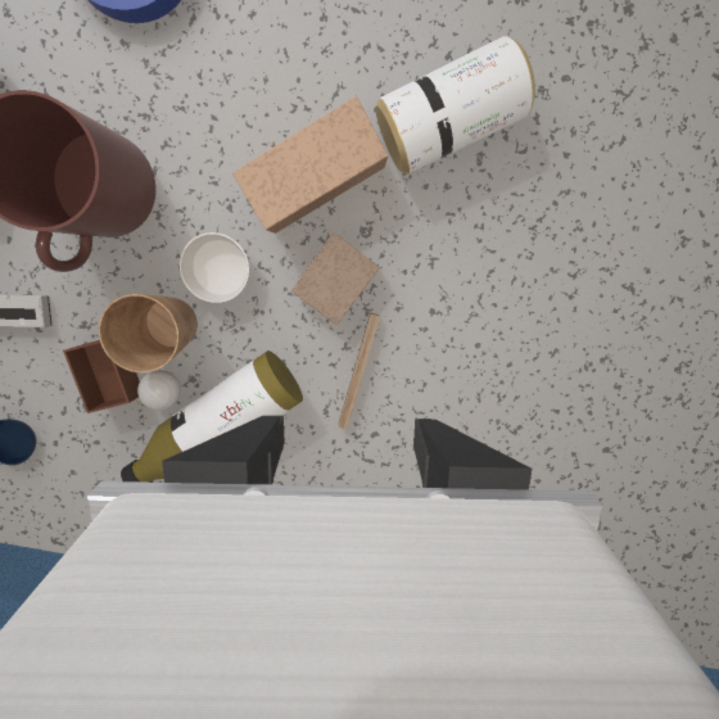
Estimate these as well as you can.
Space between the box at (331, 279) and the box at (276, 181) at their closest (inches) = 1.1
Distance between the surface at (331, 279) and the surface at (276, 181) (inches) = 3.8
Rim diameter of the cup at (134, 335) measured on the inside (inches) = 2.6
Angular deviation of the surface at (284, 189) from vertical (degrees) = 90
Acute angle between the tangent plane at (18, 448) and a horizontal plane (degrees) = 0
